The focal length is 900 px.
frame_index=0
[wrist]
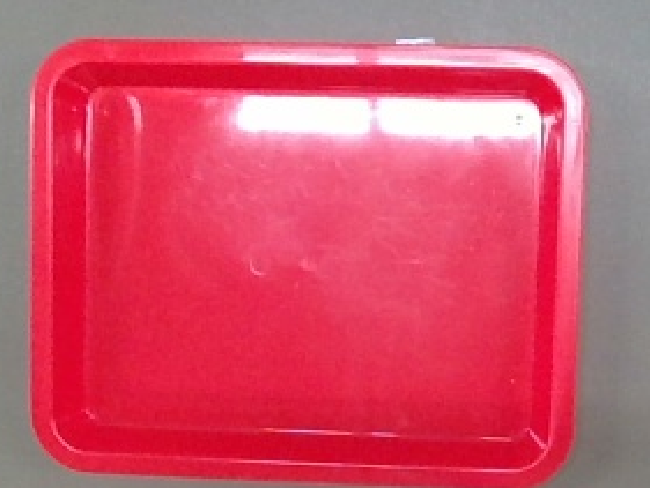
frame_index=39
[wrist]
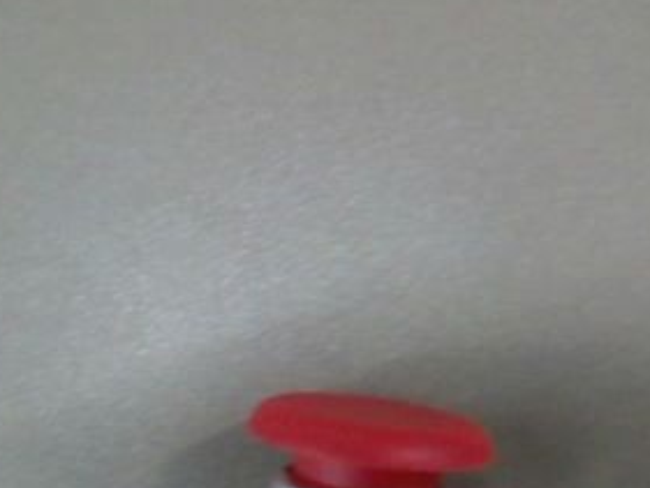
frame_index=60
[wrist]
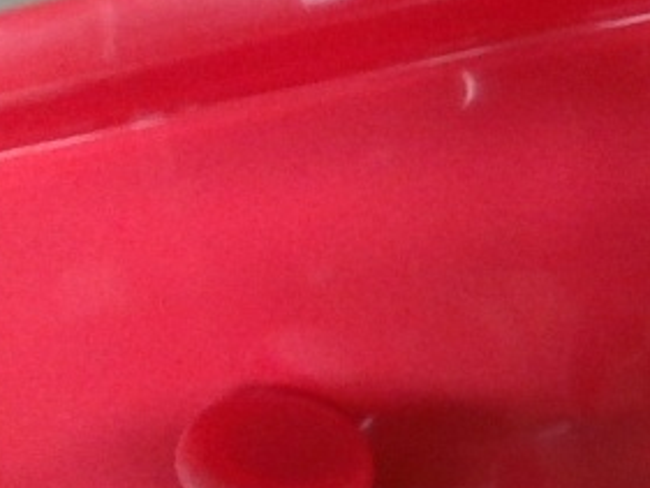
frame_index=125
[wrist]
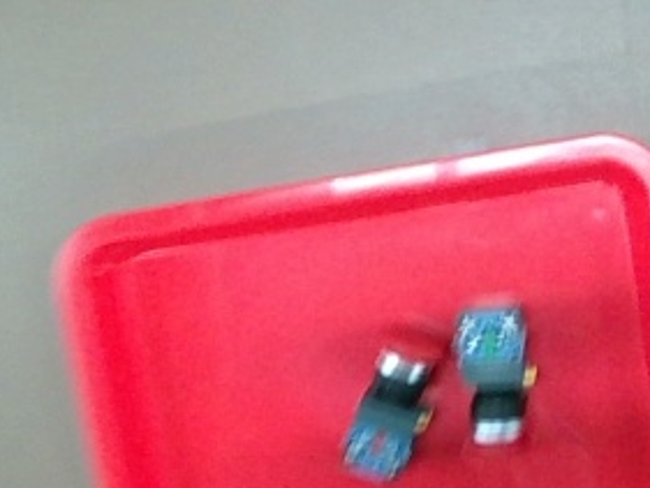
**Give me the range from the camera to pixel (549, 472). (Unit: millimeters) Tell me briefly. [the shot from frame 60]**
183 mm, roughly.

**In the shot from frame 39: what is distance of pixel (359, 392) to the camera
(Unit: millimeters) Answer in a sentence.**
Its depth is about 160 mm.

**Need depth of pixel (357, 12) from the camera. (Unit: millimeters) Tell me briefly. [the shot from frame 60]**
146 mm from the camera.

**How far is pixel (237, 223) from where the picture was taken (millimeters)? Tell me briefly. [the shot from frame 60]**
183 mm from the camera.

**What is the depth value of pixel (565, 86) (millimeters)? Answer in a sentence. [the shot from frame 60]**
I'd say 159 mm.

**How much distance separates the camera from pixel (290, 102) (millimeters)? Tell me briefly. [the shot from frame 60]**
Maybe 172 mm.

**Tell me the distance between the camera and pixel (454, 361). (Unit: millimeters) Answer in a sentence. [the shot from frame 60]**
The depth is 181 mm.

